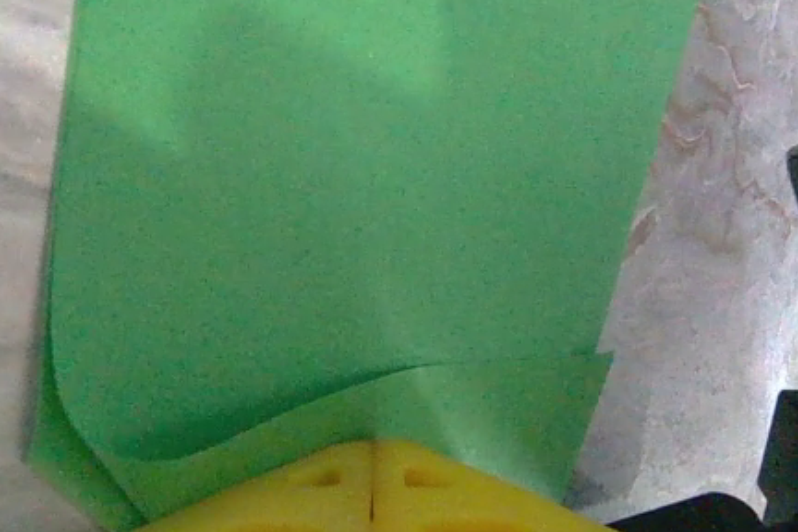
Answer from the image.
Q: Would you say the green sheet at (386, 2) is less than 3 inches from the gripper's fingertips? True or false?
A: True.
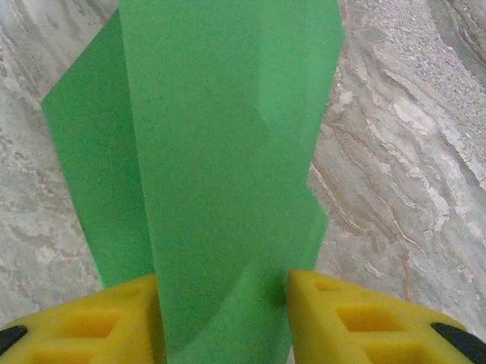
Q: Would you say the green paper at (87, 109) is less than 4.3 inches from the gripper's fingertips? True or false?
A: True.
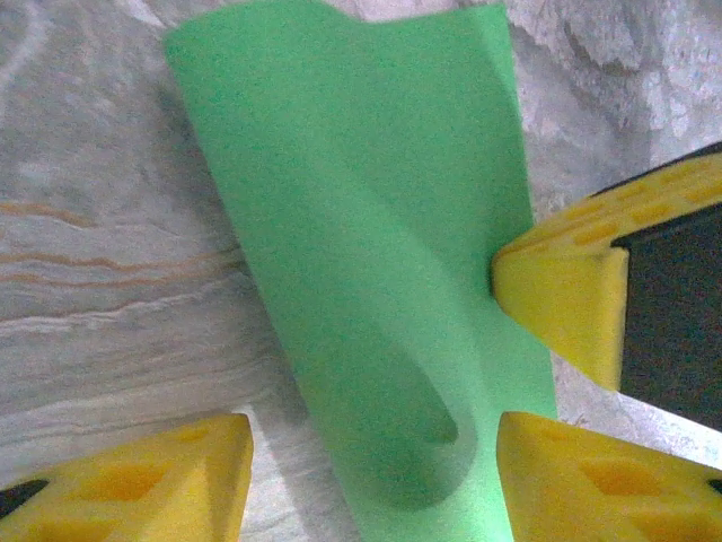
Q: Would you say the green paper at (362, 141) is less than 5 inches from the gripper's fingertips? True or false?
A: True.
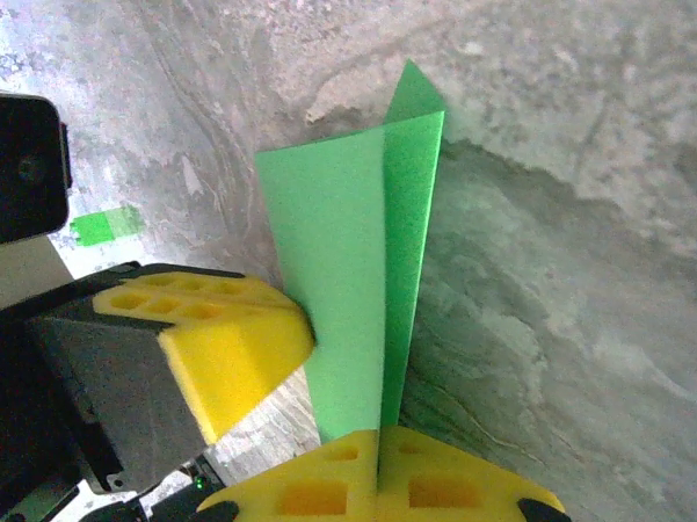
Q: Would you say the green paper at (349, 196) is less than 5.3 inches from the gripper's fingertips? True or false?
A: True.
